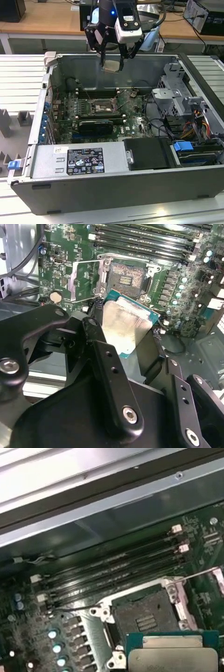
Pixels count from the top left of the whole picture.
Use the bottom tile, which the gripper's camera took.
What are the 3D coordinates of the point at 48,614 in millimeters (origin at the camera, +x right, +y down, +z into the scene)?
(-63, 55, 343)

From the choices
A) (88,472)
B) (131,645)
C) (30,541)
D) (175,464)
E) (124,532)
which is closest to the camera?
(131,645)

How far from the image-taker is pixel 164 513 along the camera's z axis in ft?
1.01

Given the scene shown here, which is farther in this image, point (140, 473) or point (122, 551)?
point (122, 551)

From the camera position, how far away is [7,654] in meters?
0.34

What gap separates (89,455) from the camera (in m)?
0.38

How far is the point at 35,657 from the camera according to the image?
1.125 ft

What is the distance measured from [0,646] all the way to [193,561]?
0.21 m

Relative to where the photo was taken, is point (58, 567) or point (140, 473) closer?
point (140, 473)

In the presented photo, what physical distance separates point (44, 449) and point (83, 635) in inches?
8.33

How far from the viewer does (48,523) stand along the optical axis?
19.5 centimetres

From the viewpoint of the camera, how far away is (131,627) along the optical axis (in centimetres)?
32.7

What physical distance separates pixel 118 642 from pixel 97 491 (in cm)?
18.4

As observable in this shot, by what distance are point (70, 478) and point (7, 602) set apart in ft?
0.50

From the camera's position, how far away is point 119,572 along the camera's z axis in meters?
0.34

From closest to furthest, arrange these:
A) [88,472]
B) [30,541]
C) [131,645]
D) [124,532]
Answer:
1. [131,645]
2. [30,541]
3. [124,532]
4. [88,472]

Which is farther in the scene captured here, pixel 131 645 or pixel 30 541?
pixel 30 541

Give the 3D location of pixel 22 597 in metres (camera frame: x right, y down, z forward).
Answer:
(-0.090, 0.038, 0.346)

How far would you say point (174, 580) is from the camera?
0.32 m

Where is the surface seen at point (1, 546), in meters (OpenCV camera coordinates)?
(-0.063, -0.008, 0.199)

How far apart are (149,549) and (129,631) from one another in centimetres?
8.4

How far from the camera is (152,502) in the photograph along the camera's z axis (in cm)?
25.1

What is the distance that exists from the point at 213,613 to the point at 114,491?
0.617ft
